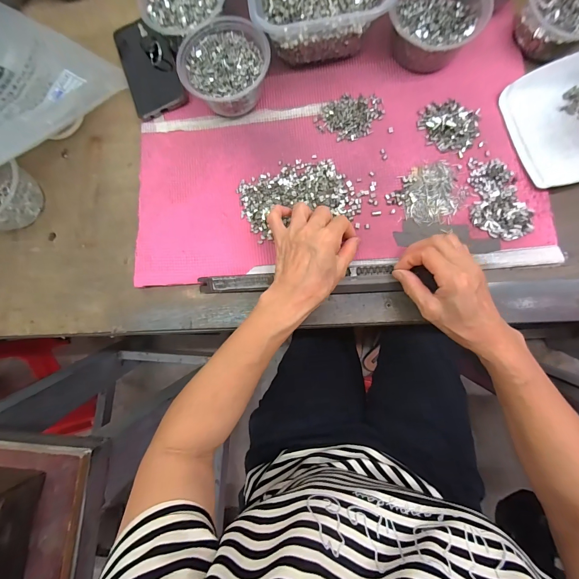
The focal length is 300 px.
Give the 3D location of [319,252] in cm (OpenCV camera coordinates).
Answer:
(3.0, -3.7, 30.7)

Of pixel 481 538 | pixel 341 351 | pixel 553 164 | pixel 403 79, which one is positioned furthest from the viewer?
pixel 341 351

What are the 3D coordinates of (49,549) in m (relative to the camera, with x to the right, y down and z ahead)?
(-0.319, 0.346, 0.404)

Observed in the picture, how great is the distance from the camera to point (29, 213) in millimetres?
432

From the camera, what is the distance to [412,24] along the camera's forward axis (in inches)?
15.40

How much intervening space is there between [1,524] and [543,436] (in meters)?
0.604

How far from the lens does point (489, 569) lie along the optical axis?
0.740 feet

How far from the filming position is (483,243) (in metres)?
0.367

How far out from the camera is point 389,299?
380mm

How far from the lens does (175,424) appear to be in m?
0.311

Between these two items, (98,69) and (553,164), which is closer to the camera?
(553,164)

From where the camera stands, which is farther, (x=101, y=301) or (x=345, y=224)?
(x=101, y=301)

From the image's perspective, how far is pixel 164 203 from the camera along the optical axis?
41.1cm

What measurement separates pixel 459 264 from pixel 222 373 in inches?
10.36

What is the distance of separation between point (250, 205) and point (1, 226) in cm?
35.4

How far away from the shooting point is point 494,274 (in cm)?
36.8

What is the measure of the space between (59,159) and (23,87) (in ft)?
0.336

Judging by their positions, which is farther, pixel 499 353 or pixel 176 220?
pixel 176 220

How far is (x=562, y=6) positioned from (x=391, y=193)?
0.331 metres

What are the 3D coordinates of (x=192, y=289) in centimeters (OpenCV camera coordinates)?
(-12.9, 0.0, 40.5)

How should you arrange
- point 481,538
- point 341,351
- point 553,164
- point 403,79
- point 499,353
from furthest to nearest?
point 341,351 > point 403,79 > point 553,164 > point 499,353 > point 481,538

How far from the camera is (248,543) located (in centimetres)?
23.1

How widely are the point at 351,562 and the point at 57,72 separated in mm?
652
